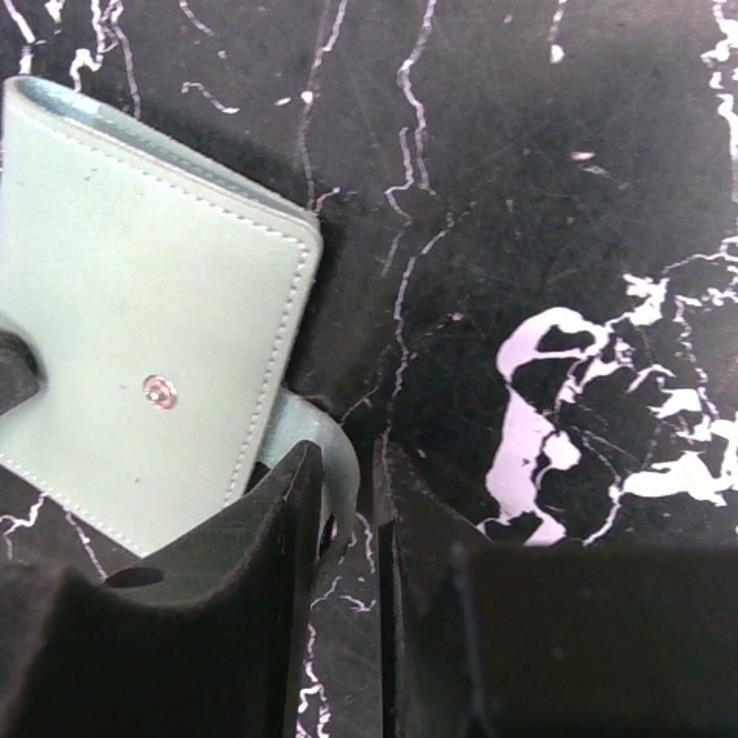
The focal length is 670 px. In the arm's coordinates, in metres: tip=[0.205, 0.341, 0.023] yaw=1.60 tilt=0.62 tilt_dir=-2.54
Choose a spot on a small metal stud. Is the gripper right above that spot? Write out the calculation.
Small metal stud: at (162, 392)
Going straight down, the gripper lands at: (353, 443)
Offset right in the picture ≈ -0.043 m
Offset up in the picture ≈ 0.011 m
Picture right, in the arm's axes = (cos(yaw), sin(yaw)) = (cos(1.60), sin(1.60)) = (-0.029, 1.000)
Picture up, in the arm's axes = (-sin(yaw), cos(yaw)) = (-1.000, -0.029)
Move = offset right × picture right + offset up × picture up = -0.043 × (-0.029, 1.000) + 0.011 × (-1.000, -0.029) = (-0.010, -0.043) m
New position = tip + move = (0.205, 0.341) + (-0.010, -0.043) = (0.195, 0.298) m
Length of the move = √((-0.010)² + (-0.043)²) = 0.044 m
Lined up (within 0.02 m)? 0.044 ≥ 0.02, so no
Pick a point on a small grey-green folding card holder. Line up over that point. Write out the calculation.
Small grey-green folding card holder: at (157, 257)
Going straight down, the gripper lands at: (353, 443)
Offset right in the picture ≈ -0.038 m
Offset up in the picture ≈ 0.043 m
Picture right, in the arm's axes = (cos(yaw), sin(yaw)) = (cos(1.60), sin(1.60)) = (-0.029, 1.000)
Picture up, in the arm's axes = (-sin(yaw), cos(yaw)) = (-1.000, -0.029)
Move = offset right × picture right + offset up × picture up = -0.038 × (-0.029, 1.000) + 0.043 × (-1.000, -0.029) = (-0.042, -0.039) m
New position = tip + move = (0.205, 0.341) + (-0.042, -0.039) = (0.163, 0.302) m
Length of the move = √((-0.042)² + (-0.039)²) = 0.057 m
Lined up already (within 0.02 m)? 0.057 ≥ 0.02, so no
